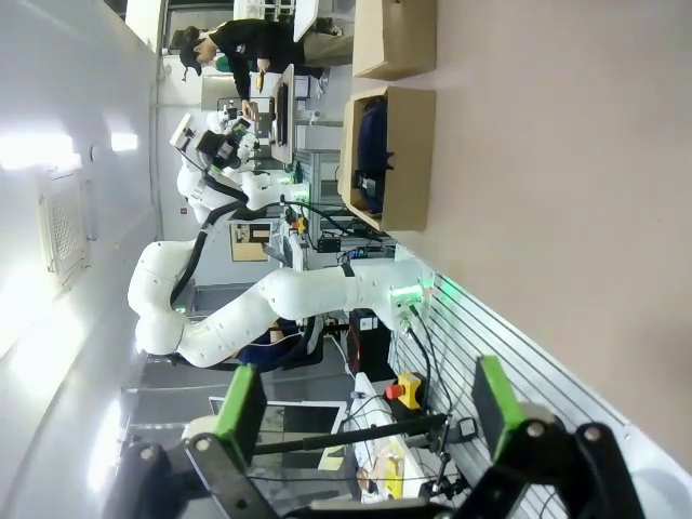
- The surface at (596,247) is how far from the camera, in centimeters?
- ~32 cm
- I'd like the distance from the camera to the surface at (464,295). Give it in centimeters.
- ~80 cm
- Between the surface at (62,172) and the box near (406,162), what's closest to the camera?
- The box near (406,162)
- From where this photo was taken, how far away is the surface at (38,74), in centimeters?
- ~193 cm
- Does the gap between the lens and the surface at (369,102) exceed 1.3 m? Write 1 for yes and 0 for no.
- 0
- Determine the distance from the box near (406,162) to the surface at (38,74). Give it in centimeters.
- ~297 cm
